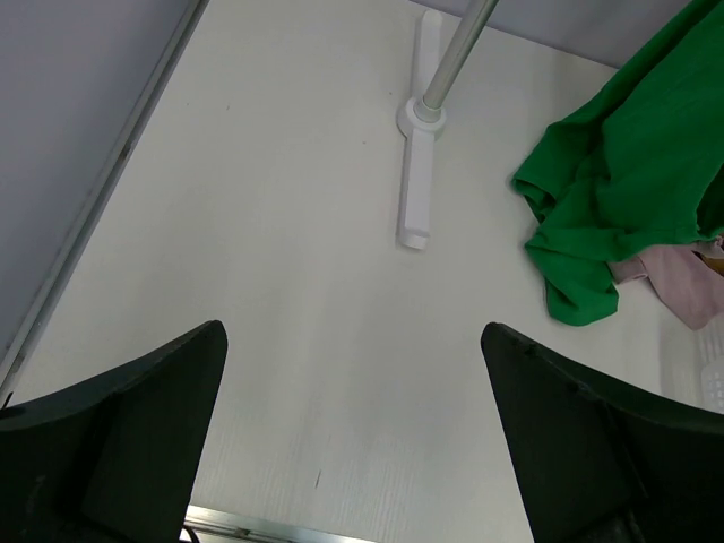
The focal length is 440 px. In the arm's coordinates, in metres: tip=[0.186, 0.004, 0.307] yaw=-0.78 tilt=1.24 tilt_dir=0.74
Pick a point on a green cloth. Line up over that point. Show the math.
Green cloth: pixel (622, 178)
Spot straight below the gripper: (304, 407)
Error right in the picture ~ 0.317 m
Error up in the picture ~ 0.235 m
Picture right, in the arm's axes = (cos(yaw), sin(yaw)) = (cos(-0.78), sin(-0.78)) = (0.711, -0.703)
Picture up, in the arm's axes = (-sin(yaw), cos(yaw)) = (0.703, 0.711)
Move = error right * picture right + error up * picture up = 0.317 * (0.711, -0.703) + 0.235 * (0.703, 0.711) = (0.391, -0.056) m
Target = tip + move = (0.186, 0.004) + (0.391, -0.056) = (0.577, -0.052) m
Distance to move = sqrt(0.391**2 + (-0.056)**2) = 0.395 m
Lined up before moving (within 0.02 m)? 0.395 >= 0.02, so no
